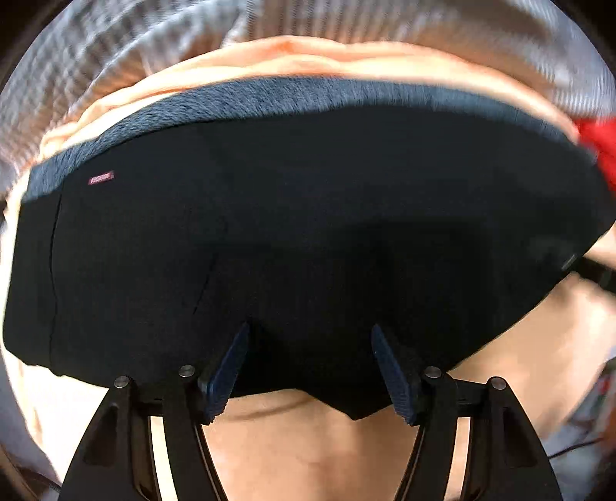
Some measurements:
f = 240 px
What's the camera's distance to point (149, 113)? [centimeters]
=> 13 cm, roughly.
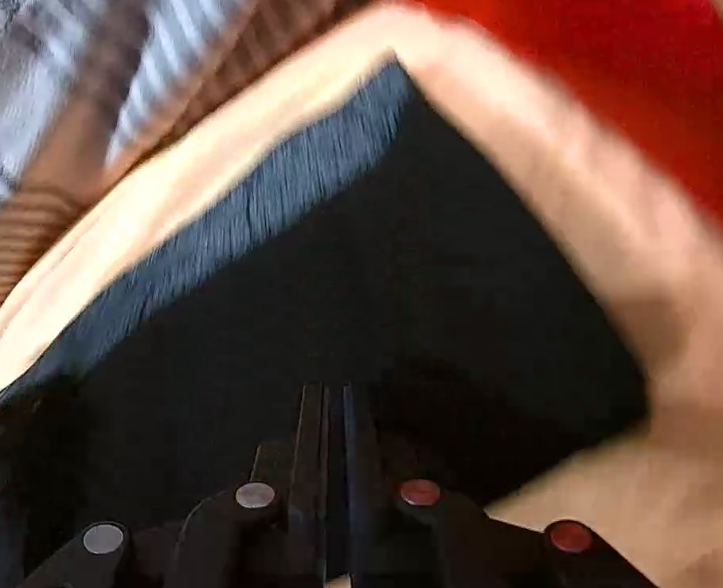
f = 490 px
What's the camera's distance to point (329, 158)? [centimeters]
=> 18 cm, roughly.
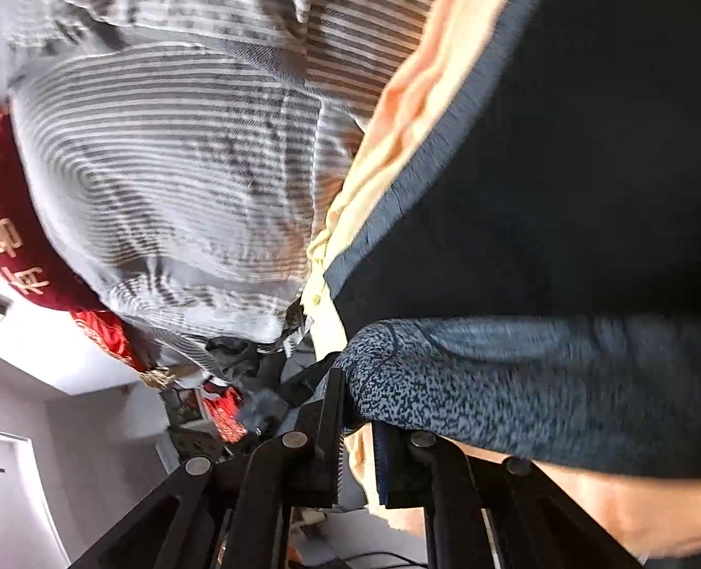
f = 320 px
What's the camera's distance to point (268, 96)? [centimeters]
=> 26 cm, roughly.
